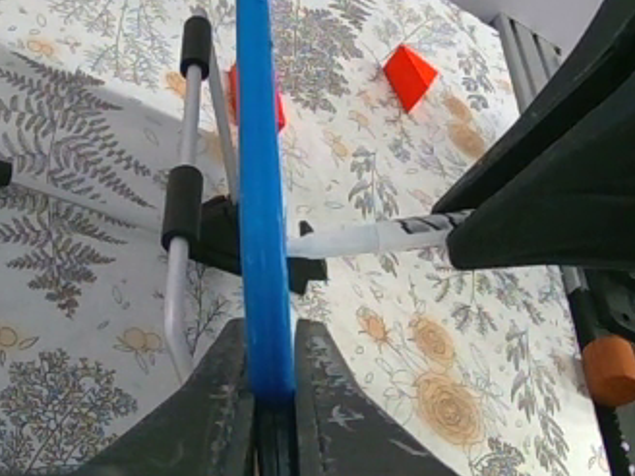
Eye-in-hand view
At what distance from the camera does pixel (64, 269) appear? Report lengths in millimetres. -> 340 mm.
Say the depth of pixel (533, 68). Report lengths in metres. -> I'd estimate 0.792 m.
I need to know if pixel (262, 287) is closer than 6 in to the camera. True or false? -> true
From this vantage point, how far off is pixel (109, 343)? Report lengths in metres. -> The camera is 0.329 m from pixel (109, 343).
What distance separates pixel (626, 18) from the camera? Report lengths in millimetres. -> Roughly 246 mm.
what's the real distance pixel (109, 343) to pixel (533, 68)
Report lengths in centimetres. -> About 58.0 cm.
